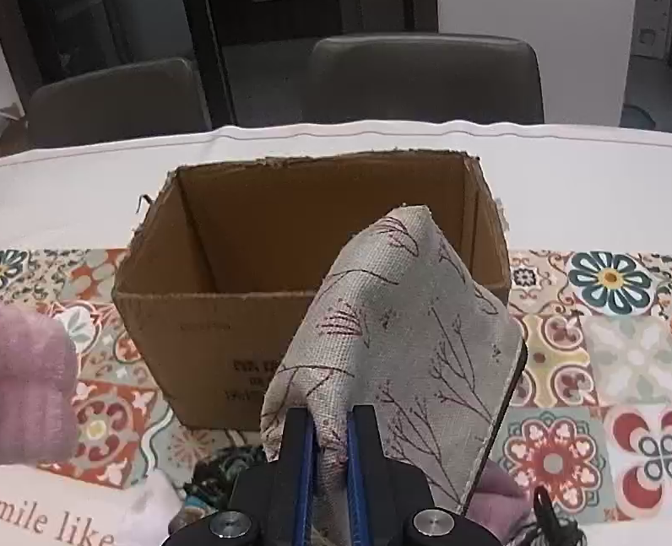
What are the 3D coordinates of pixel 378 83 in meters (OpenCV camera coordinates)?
(0.067, -0.297, 0.779)

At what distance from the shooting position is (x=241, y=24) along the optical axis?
131.90 inches

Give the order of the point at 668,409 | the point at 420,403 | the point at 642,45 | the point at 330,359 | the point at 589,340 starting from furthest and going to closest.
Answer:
the point at 642,45 → the point at 589,340 → the point at 668,409 → the point at 420,403 → the point at 330,359

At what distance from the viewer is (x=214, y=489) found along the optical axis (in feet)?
1.02

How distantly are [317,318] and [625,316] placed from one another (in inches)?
16.23

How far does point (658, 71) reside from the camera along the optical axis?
2853 mm

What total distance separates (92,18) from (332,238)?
1735mm

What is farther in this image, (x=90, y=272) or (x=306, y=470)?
(x=90, y=272)

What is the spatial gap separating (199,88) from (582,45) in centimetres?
115.6

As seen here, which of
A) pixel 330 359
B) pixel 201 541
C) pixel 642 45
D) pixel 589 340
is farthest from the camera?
pixel 642 45

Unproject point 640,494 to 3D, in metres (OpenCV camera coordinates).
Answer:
(0.222, 0.160, 0.307)

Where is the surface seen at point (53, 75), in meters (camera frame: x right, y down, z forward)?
(-1.129, -0.802, 1.765)

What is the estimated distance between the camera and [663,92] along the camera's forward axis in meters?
2.58

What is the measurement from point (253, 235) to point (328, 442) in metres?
0.34

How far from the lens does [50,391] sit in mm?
153

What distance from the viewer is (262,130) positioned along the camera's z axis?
2.584ft

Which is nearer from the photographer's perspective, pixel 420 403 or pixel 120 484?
pixel 420 403

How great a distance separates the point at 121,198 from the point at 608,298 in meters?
0.62

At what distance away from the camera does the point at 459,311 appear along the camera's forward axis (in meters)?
0.16

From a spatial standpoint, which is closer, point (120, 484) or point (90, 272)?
point (120, 484)

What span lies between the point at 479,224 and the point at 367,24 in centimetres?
150.7

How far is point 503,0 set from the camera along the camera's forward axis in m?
1.29

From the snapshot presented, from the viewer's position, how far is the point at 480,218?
349mm
